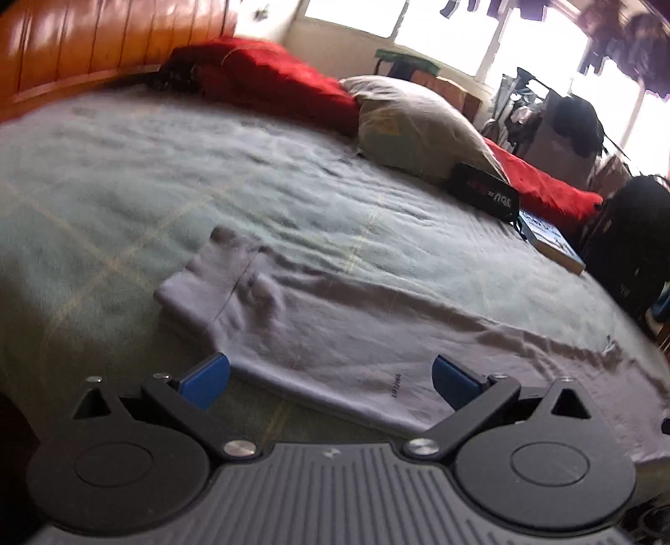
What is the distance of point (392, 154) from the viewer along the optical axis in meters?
0.67

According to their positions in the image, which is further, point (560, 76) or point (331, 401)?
point (560, 76)

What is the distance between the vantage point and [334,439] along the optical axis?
0.516ft

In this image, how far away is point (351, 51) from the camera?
1.97 meters

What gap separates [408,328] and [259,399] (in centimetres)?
13.0

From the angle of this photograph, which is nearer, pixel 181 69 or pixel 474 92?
pixel 181 69

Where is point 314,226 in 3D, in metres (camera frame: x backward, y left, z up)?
(-0.320, 0.018, 0.059)

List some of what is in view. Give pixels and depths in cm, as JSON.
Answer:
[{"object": "green bed cover", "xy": [168, 180], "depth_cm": 29.0}, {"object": "red blanket", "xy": [277, 80], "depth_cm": 71.8}, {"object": "pale pillow", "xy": [415, 122], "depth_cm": 68.1}, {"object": "short sleeve", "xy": [201, 277], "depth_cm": 18.9}, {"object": "book", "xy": [553, 243], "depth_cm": 64.0}, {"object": "black pouch", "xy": [482, 193], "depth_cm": 66.7}]

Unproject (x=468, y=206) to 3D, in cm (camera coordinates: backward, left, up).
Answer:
(-66.1, -31.5, 17.9)

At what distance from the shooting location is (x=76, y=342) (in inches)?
5.48

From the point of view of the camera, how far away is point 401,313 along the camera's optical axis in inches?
9.76

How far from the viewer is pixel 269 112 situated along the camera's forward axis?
2.449 ft

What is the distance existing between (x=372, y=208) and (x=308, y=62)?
2.35 metres

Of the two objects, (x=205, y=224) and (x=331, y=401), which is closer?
(x=331, y=401)

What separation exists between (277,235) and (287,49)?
2550 mm

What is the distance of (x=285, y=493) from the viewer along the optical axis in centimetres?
4.7

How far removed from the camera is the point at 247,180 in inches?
13.85

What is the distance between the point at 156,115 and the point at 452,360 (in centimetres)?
65.9
